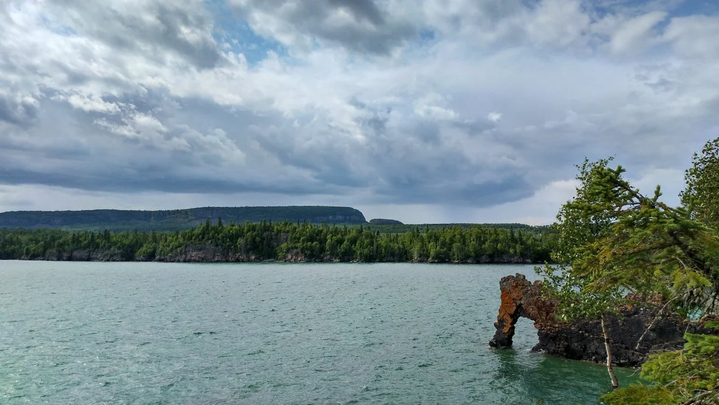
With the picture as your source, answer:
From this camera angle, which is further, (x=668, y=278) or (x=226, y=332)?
(x=226, y=332)

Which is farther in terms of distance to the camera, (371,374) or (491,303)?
(491,303)

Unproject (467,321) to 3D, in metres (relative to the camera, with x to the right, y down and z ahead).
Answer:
(13.77, 15.19, 55.66)

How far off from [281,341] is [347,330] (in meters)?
8.49

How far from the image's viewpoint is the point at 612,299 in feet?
77.5

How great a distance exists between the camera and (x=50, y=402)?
28141mm

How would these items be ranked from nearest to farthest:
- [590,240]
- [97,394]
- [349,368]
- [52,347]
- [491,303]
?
1. [590,240]
2. [97,394]
3. [349,368]
4. [52,347]
5. [491,303]

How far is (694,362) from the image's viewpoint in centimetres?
945

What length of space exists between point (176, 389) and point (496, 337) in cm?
2854

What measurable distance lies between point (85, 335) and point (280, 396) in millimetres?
31733

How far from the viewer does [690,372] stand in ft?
31.5

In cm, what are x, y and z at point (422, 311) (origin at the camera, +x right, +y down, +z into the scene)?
(946, 1622, 6538)

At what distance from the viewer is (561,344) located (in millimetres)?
38125

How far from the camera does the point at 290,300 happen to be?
259 feet

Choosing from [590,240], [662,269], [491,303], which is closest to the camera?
[662,269]

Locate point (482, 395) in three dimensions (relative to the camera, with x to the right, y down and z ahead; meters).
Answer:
(8.39, 13.11, 29.78)

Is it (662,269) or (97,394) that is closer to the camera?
(662,269)

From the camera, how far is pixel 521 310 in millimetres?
39938

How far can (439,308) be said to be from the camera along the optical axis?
221ft

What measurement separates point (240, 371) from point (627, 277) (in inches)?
1229

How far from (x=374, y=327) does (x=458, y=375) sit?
19.8m

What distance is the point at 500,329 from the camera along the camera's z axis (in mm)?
41906

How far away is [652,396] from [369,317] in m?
52.0
